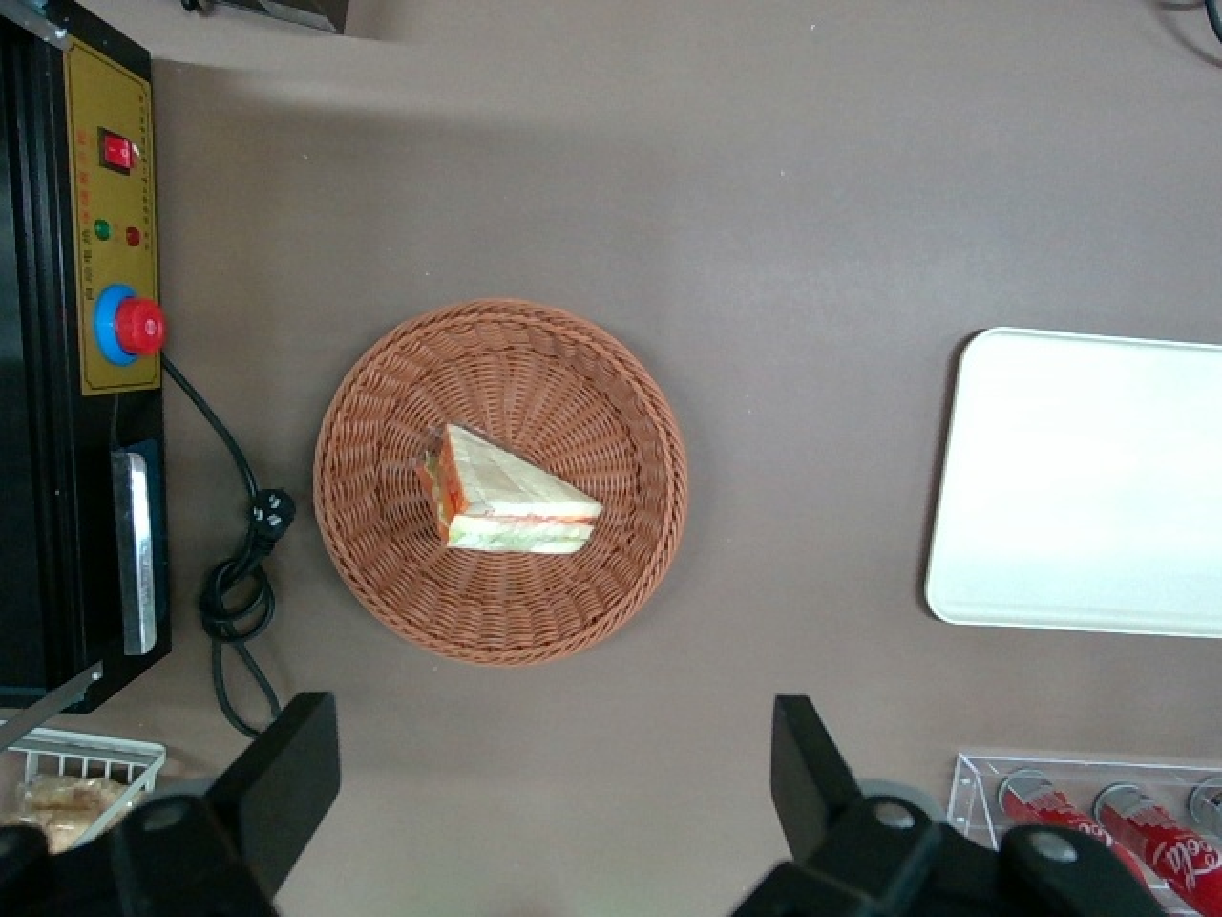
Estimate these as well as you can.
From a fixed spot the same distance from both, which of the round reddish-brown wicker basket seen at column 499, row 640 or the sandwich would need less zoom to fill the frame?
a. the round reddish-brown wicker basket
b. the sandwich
a
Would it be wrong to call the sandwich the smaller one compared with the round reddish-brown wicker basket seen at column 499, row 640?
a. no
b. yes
a
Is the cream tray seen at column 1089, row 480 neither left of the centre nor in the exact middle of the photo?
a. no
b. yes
b
